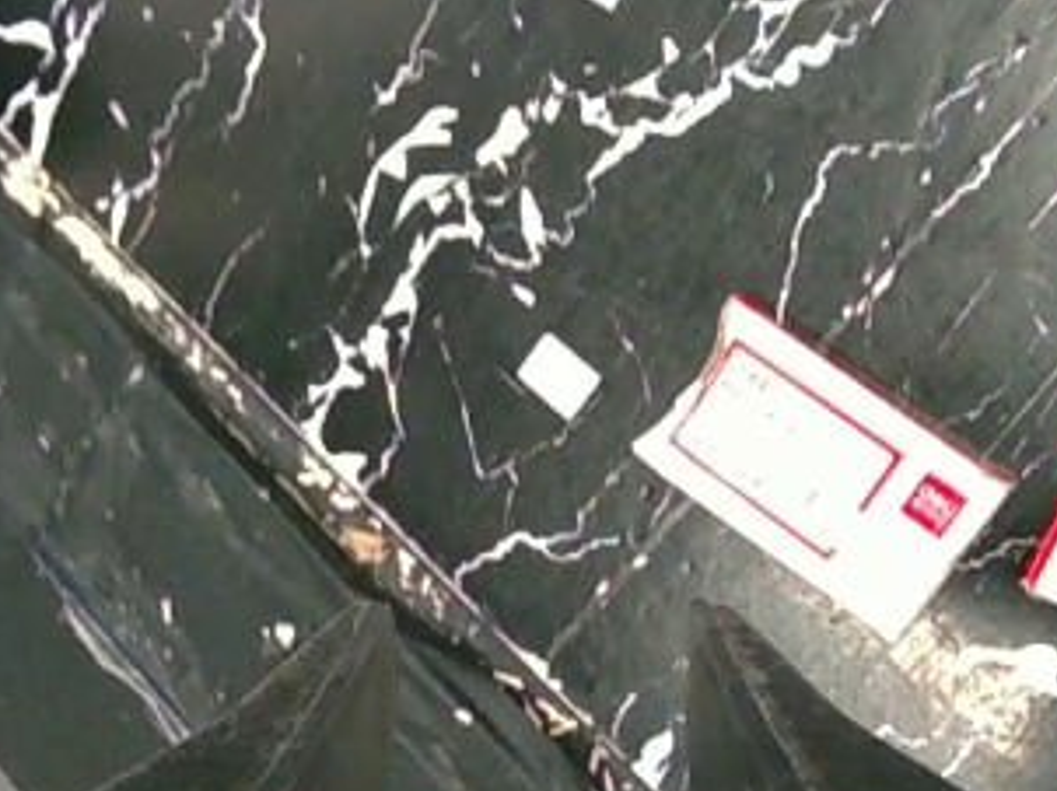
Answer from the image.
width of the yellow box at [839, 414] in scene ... not in view
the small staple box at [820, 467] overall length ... 63 millimetres
